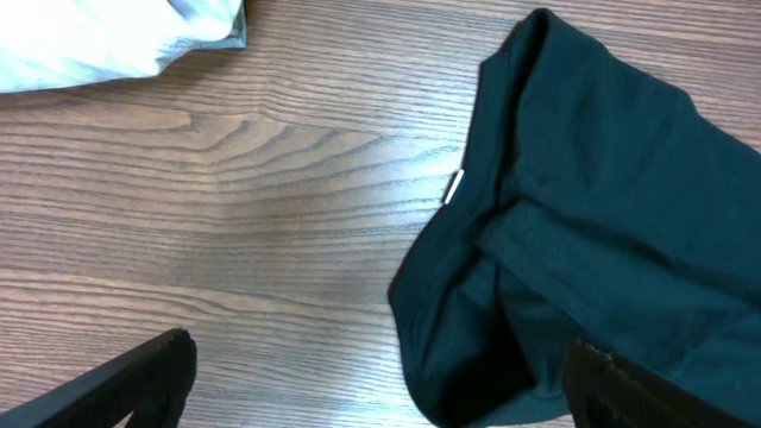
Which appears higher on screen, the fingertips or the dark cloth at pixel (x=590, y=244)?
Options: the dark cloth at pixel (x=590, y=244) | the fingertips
the dark cloth at pixel (x=590, y=244)
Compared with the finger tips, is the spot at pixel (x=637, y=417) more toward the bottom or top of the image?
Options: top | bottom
bottom
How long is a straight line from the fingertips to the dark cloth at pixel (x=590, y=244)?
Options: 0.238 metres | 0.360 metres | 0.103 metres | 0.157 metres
0.238 metres
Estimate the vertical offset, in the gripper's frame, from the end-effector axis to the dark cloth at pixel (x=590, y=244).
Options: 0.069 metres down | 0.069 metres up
0.069 metres down
